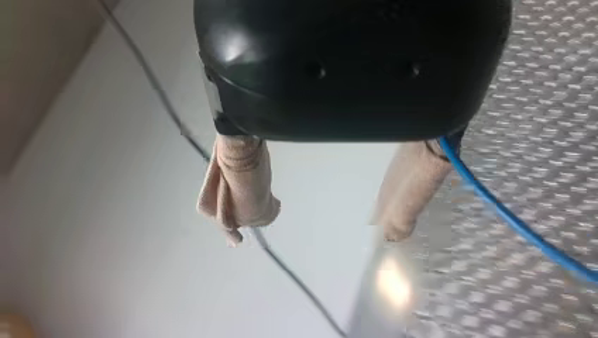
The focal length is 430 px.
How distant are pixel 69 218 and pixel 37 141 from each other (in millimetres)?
583

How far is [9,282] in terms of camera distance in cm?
164.9

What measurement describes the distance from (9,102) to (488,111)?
2037 mm

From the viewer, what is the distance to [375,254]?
0.399 meters

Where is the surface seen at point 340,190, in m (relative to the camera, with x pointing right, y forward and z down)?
(0.107, 1.249, 0.025)

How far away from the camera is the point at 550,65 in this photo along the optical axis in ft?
1.349

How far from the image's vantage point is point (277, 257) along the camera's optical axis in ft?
4.061

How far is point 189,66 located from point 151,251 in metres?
0.787

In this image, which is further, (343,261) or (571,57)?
(343,261)

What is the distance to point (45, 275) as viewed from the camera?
1581 millimetres

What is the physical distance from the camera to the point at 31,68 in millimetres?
1815

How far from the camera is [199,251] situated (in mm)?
1349

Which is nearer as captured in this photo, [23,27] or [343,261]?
[343,261]

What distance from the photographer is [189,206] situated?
4.740ft

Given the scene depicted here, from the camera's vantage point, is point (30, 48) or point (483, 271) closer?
point (483, 271)

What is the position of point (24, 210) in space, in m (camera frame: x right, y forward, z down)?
(-1.183, 1.821, 0.120)

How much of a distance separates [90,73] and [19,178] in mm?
577

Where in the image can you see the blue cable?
[509, 217]
